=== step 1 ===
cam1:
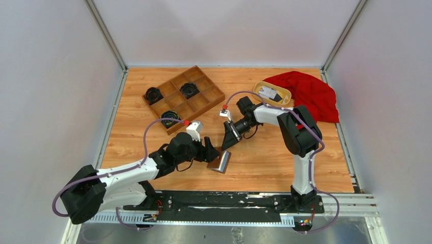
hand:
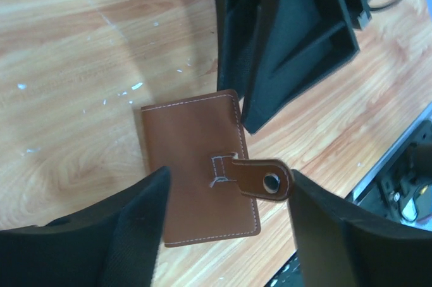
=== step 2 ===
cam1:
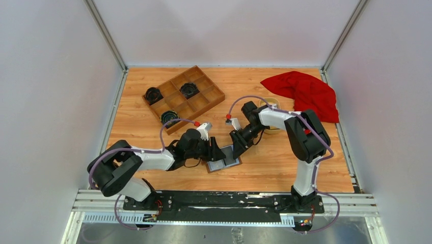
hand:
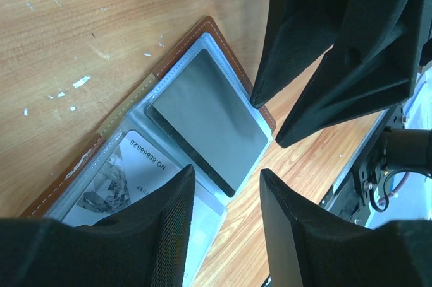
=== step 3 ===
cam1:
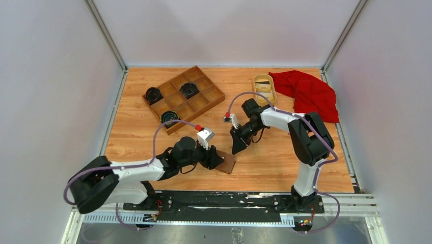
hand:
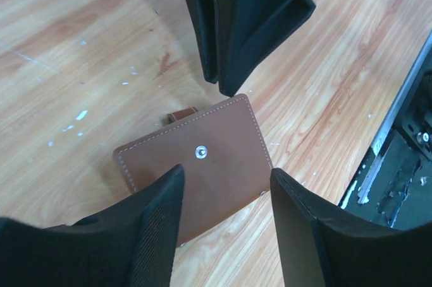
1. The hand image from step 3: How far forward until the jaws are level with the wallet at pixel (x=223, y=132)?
roughly 46 mm
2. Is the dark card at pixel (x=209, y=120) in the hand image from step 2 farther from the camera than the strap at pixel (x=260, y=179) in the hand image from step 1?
yes
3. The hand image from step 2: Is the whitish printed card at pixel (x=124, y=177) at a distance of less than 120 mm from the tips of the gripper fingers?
yes
